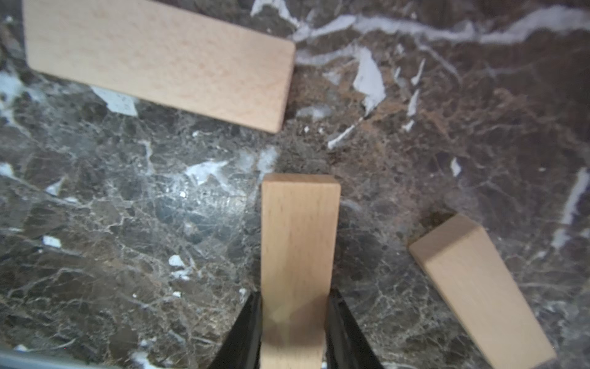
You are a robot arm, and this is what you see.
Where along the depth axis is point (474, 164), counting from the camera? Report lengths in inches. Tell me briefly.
From the viewpoint of this photo, point (474, 164) is 3.7 in away.
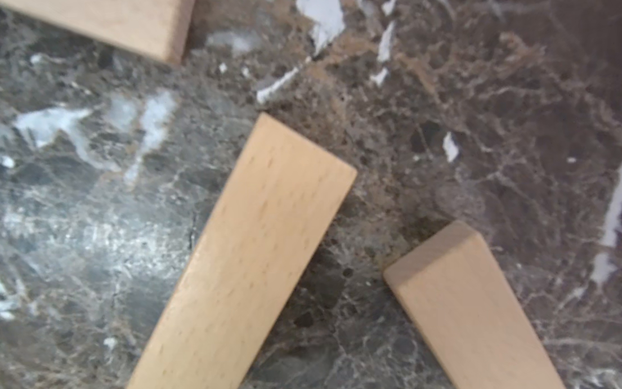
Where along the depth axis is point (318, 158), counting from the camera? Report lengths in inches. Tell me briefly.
From the viewpoint of this photo, point (318, 158) is 3.9 in away.
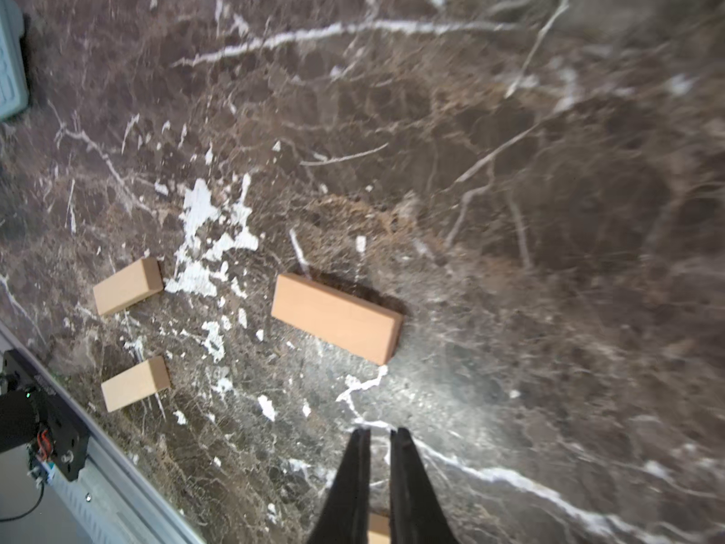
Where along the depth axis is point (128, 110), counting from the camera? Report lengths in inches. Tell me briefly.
From the viewpoint of this photo, point (128, 110) is 12.0 in away.
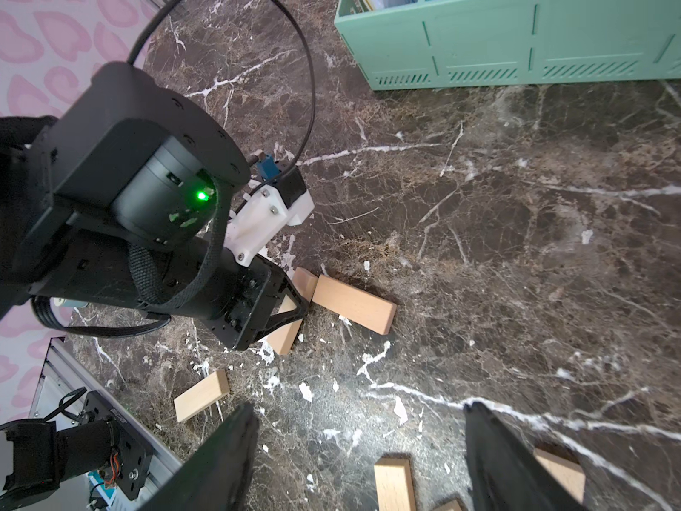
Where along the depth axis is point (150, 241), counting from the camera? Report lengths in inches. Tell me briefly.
From the viewpoint of this photo, point (150, 241) is 6.6 in away.
